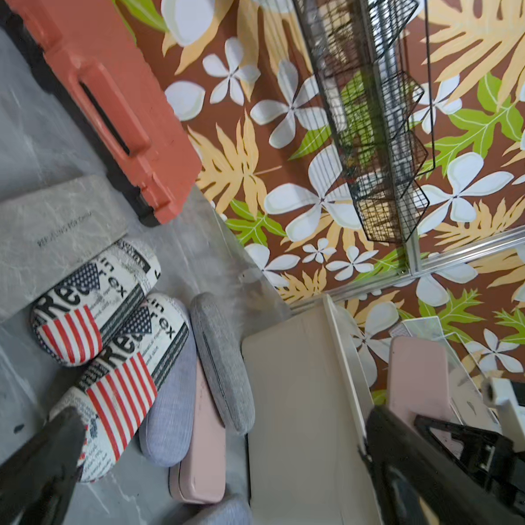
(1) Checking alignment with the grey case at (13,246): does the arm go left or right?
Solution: Easy: left.
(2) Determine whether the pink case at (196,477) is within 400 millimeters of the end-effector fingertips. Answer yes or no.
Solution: Yes.
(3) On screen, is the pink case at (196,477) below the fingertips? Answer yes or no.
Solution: Yes.
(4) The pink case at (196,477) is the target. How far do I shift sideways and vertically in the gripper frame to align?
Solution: Go 26 millimeters left and 226 millimeters down.
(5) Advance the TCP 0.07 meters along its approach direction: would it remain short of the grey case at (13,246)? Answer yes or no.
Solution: Yes.
